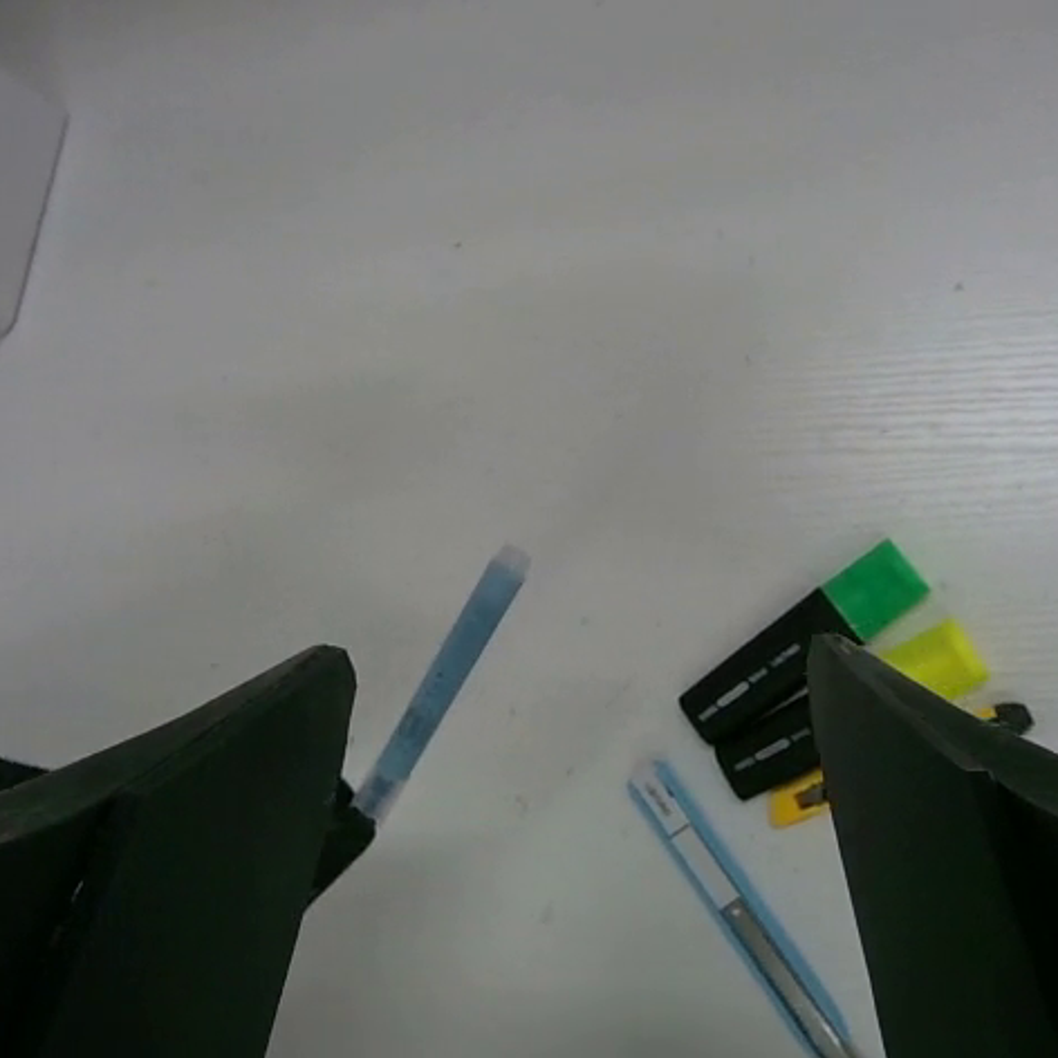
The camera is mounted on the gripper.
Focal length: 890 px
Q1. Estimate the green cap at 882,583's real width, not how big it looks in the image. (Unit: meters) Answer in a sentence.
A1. To fit around the green cap at 882,583, the fingers should spread 0.03 m.

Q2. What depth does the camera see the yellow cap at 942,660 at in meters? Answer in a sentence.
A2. The yellow cap at 942,660 sits 0.32 m from the camera.

